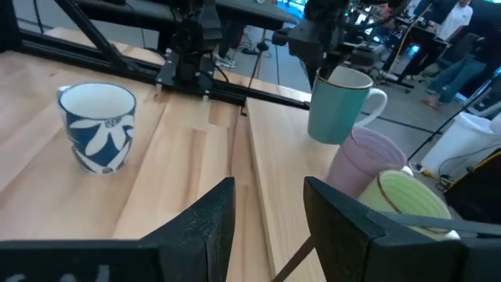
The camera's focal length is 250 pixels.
- Would shoving the teal mug located at (x=341, y=93) leftward bring it closer to the middle of the picture?
- yes
- Should a rope on the teal mug located at (x=341, y=93) be pulled leftwards to centre it in the frame?
- yes
- Judging by the camera image, is 'the gripper is not to the left of the white patterned mug located at (x=96, y=105)' true or false?
- true
